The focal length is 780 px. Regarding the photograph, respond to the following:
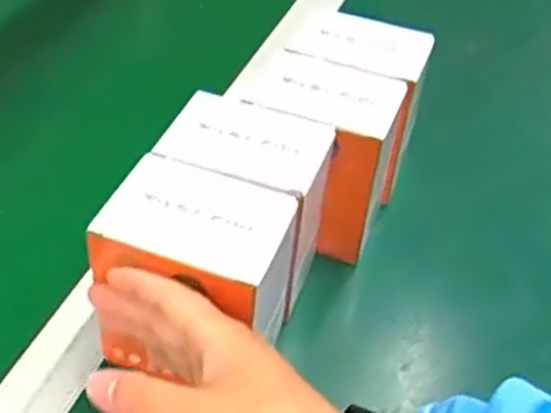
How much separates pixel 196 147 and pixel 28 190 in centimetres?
17.2

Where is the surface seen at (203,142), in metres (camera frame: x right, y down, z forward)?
(-0.039, -0.035, 0.420)

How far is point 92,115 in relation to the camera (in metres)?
0.618

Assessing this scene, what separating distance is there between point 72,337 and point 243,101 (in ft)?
0.544

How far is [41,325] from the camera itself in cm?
43.8

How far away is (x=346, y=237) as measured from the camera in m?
0.494

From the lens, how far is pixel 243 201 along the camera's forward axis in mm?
385

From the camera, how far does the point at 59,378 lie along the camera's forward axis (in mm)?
415

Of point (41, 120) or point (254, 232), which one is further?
point (41, 120)

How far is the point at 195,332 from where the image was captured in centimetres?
33.4

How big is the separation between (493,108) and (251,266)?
38.4cm

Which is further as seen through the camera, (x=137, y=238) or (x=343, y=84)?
(x=343, y=84)

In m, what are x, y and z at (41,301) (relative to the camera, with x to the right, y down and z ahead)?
(-0.139, 0.057, 0.459)

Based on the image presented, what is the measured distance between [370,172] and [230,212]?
12.0 cm

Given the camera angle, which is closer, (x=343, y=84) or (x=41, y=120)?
(x=343, y=84)

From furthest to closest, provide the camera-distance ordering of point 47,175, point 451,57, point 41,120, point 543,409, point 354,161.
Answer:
point 451,57 → point 41,120 → point 47,175 → point 354,161 → point 543,409

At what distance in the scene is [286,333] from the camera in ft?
1.530

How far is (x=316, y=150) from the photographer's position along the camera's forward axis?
1.381ft

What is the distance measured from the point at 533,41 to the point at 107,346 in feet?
2.415

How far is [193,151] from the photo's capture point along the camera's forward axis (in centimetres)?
41.3

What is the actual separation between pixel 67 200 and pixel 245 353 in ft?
0.821

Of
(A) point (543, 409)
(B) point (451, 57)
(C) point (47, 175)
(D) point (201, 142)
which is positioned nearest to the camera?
(A) point (543, 409)

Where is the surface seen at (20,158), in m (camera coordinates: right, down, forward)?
(-0.184, -0.035, 0.556)
